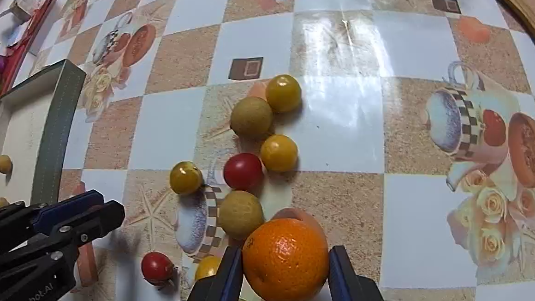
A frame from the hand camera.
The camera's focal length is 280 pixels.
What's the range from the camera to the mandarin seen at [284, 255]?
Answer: Approximately 4.0 inches
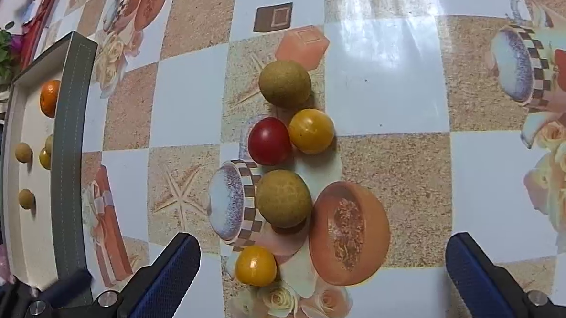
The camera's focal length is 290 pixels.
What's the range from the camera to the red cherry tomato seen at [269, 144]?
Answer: Approximately 5.5 inches
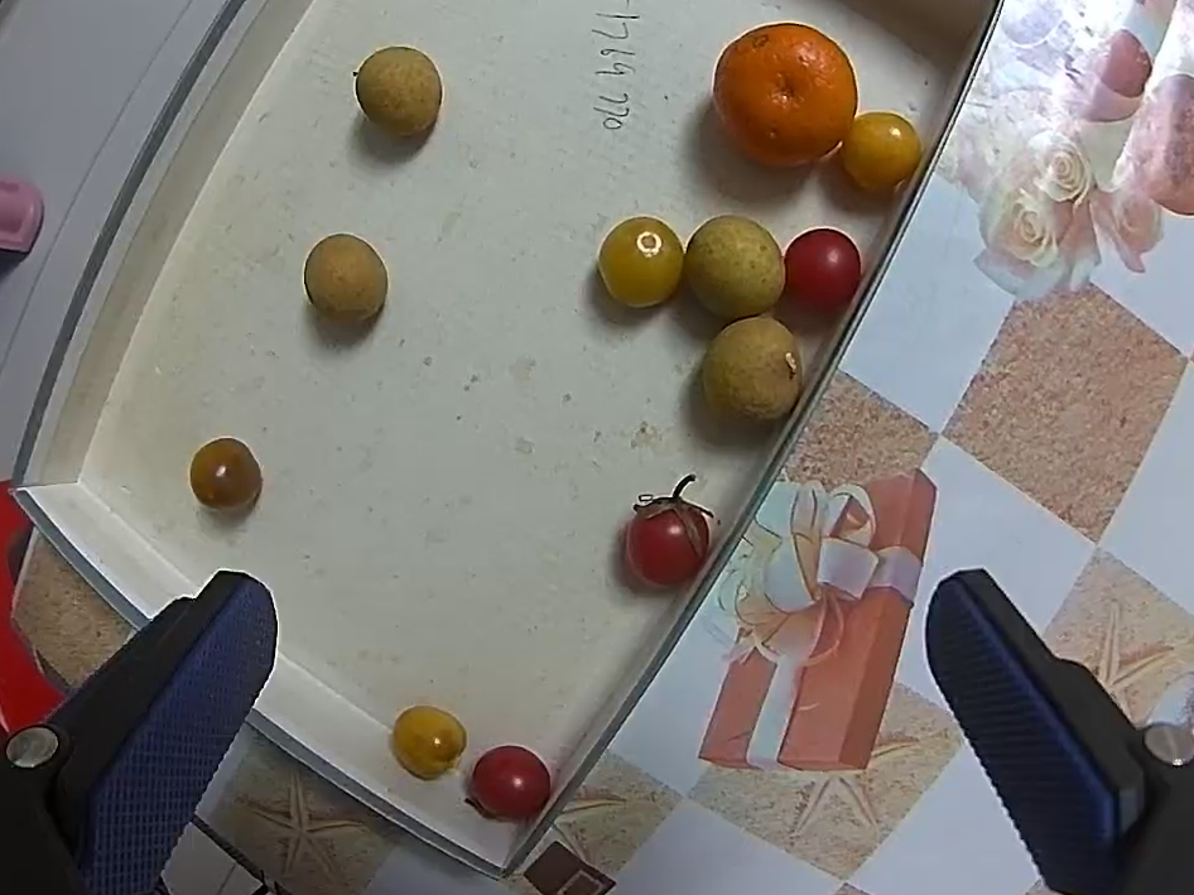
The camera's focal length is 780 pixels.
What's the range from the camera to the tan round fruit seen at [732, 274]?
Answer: Approximately 7.7 inches
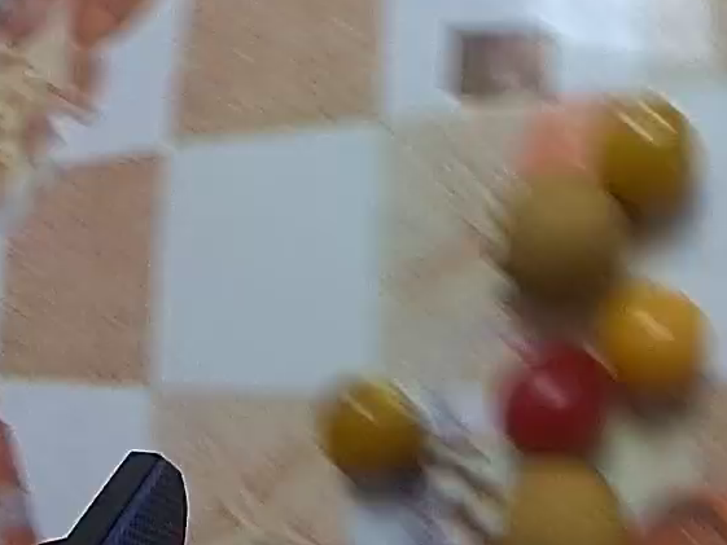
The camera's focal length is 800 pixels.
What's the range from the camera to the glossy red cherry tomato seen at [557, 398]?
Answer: Approximately 6.0 inches
